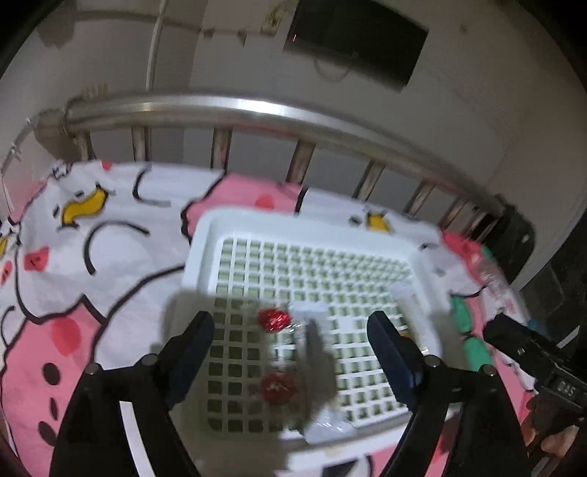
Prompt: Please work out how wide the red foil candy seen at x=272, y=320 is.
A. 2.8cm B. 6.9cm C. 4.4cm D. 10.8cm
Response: A.

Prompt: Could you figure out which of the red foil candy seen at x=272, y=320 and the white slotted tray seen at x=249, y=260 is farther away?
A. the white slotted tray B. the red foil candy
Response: A.

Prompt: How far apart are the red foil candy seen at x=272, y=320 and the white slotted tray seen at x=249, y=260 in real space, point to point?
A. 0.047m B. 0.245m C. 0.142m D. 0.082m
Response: D.

